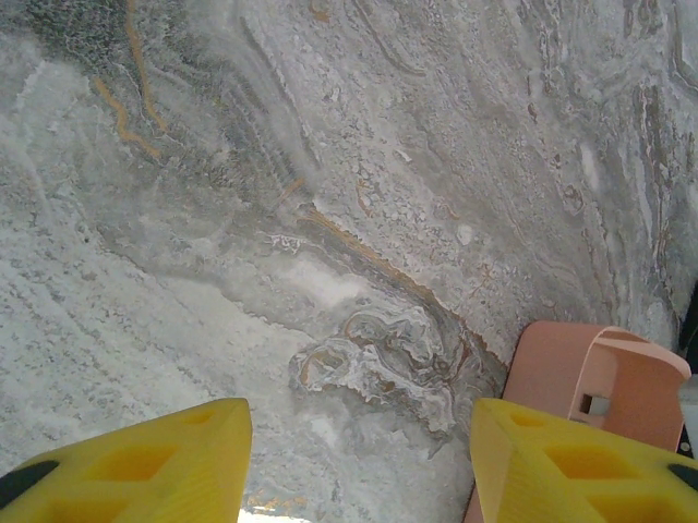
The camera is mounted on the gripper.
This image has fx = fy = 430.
Query: I want to know how far point [558, 72] is from the camera. A rough figure will do.
Result: It's 244 millimeters away.
Query: Camera-to-point [192, 20] range? A rough figure will do.
Result: Roughly 143 millimeters from the viewpoint.
Query: Which of point [101, 92] and point [482, 364] is at the greater distance from the camera?
Result: That's point [482, 364].
